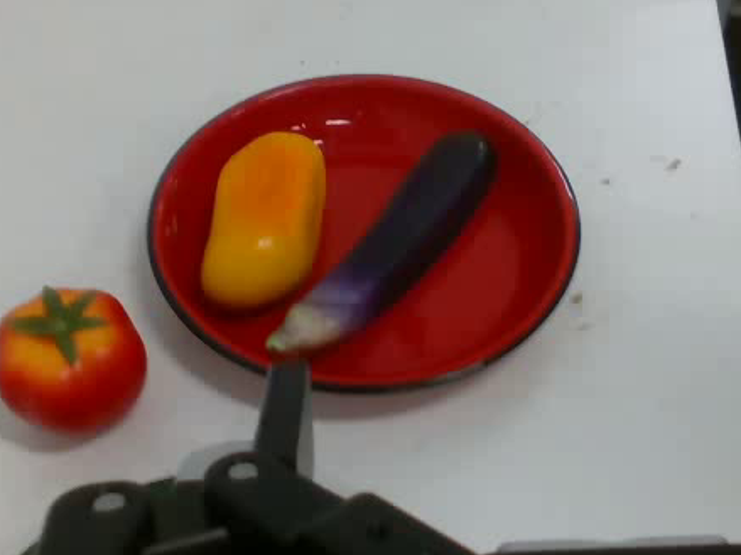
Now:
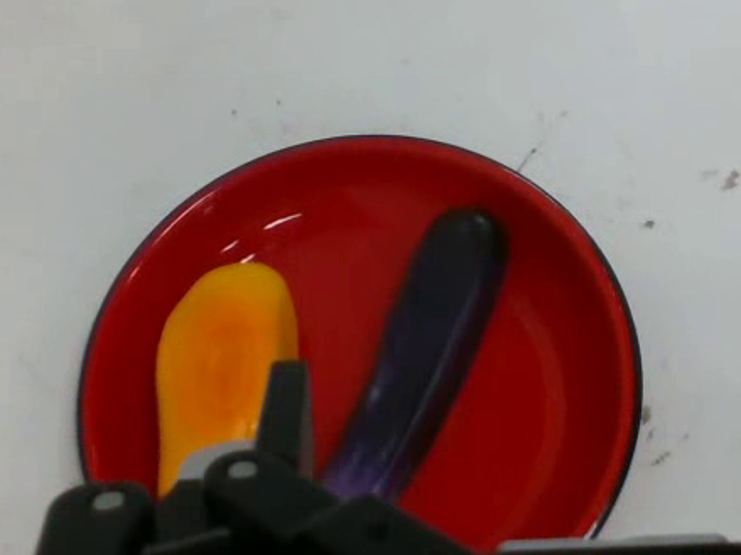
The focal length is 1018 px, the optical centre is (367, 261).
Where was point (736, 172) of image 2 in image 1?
[679, 160]
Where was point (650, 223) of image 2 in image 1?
[607, 181]
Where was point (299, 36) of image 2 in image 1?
[364, 18]
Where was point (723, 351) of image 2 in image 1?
[645, 269]
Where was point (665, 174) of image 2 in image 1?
[625, 153]
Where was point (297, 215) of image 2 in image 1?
[339, 126]
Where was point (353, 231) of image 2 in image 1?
[380, 145]
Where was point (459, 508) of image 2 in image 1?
[423, 330]
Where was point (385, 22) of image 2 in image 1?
[432, 22]
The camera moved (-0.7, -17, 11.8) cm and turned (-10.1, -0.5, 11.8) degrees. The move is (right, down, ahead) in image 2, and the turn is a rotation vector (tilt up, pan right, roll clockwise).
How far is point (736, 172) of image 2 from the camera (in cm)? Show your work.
In image 1: (679, 160)
Lens distortion: small
With the camera's turn undone = (679, 160) rotated by (10.1, 0.5, -11.8) degrees = (654, -92)
Shift in y = -92 - 172 = -264 px
Pixels from centre = -92 - 261 = -353 px
Depth = (focal length * move down - pixels from centre * move ahead) / shift = (1018 * (-17) - (-353) * 11.8) / (-264) = (-17306 - (-4165.4)) / (-264) = -13140.6 / (-264) = 49.8 cm
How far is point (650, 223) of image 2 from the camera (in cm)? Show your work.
In image 1: (607, 181)
Lens distortion: small
With the camera's turn undone = (607, 181) rotated by (10.1, 0.5, -11.8) degrees = (584, -54)
Shift in y = -54 - 223 = -277 px
Pixels from centre = -54 - 261 = -315 px
Depth = (focal length * move down - pixels from centre * move ahead) / shift = (1018 * (-17) - (-315) * 11.8) / (-277) = (-17306 - (-3717)) / (-277) = -13589 / (-277) = 49.1 cm
